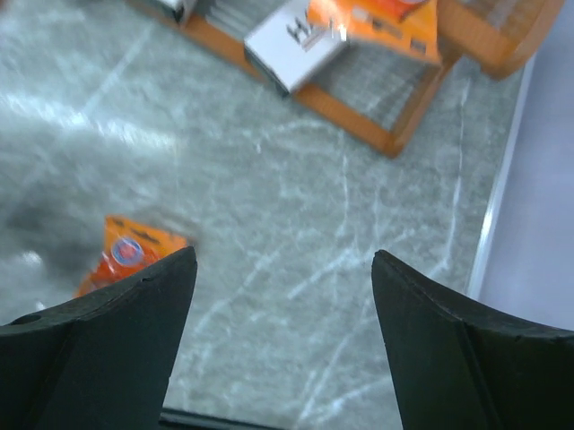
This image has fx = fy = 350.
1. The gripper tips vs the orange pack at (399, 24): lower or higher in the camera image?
lower
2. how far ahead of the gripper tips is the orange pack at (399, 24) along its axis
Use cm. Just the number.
11.0
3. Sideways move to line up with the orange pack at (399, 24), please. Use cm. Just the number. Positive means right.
5.9
